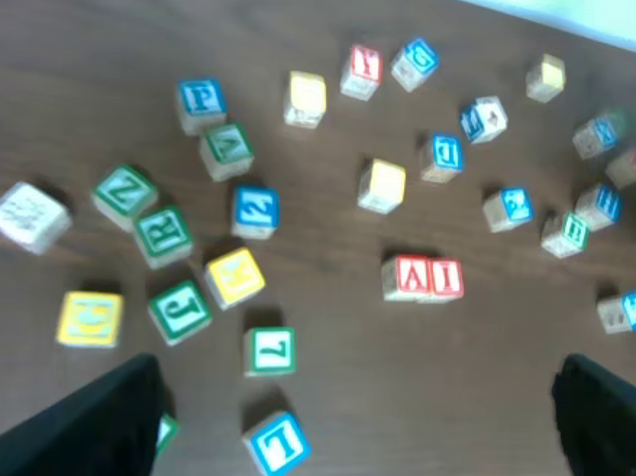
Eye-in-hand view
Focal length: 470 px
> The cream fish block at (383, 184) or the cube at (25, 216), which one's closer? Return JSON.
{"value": "cube"}
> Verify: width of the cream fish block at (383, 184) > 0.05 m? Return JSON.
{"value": false}
